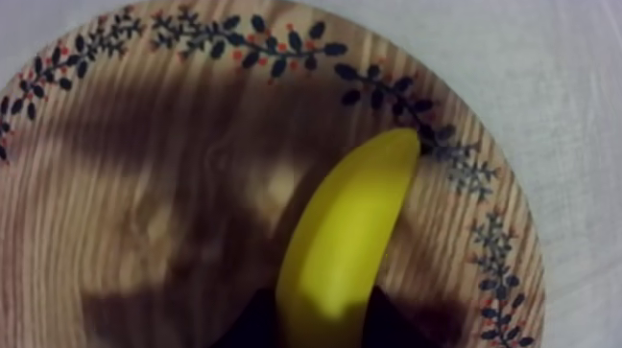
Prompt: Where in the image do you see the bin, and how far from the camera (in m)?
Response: No bin visible.

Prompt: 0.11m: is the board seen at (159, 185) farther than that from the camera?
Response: Yep.

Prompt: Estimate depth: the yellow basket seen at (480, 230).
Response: Not visible.

